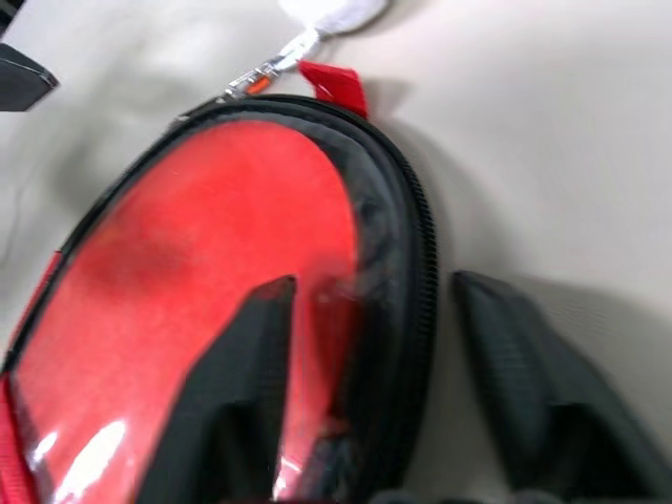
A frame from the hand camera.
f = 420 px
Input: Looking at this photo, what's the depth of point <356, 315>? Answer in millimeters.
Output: approx. 92 mm
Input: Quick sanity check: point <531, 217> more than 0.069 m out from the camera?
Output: yes
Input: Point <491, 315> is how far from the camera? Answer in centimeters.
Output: approx. 7.5 cm
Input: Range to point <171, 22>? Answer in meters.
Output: approx. 0.248 m
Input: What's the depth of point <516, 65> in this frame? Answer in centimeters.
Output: approx. 11.9 cm
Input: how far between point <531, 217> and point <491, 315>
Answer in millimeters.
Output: approx. 39 mm
